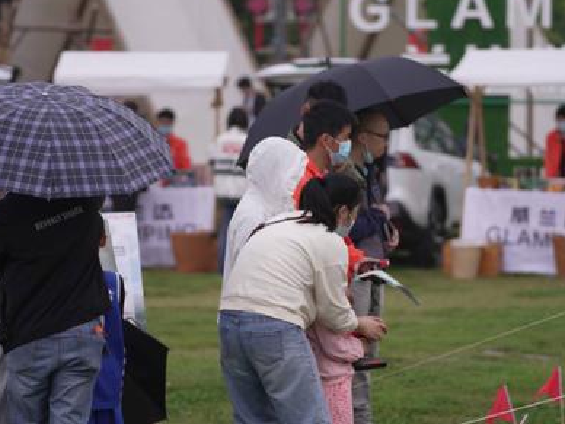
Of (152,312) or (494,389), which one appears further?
(152,312)

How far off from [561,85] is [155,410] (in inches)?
656

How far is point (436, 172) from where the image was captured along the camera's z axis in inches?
1246

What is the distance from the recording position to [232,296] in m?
10.6

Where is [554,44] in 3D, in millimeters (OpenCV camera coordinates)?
(4337, -2674, 42373)

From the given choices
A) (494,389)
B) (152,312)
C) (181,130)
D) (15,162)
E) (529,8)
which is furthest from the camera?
(181,130)

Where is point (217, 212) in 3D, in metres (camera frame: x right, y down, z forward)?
(-0.74, 0.00, 30.25)

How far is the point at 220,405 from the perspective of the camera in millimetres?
16271

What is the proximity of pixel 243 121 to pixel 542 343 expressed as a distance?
8.69 meters

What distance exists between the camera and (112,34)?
4400cm

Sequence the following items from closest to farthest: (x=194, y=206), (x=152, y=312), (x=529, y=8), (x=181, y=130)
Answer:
(x=152, y=312) → (x=194, y=206) → (x=529, y=8) → (x=181, y=130)

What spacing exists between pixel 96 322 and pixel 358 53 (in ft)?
121

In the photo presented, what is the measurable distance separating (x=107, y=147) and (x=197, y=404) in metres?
6.36

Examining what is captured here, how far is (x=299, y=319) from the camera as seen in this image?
1041 centimetres

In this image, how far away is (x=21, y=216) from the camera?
10124mm

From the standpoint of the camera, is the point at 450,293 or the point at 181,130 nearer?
the point at 450,293

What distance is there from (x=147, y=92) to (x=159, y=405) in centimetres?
1924

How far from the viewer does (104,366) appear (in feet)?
37.1

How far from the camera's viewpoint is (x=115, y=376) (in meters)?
11.4

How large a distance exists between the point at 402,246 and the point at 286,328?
20.6m

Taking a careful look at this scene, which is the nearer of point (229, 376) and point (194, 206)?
point (229, 376)

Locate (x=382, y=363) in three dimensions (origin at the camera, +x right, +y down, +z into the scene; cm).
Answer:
(43, 66, 1157)

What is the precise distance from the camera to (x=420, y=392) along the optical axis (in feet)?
55.1
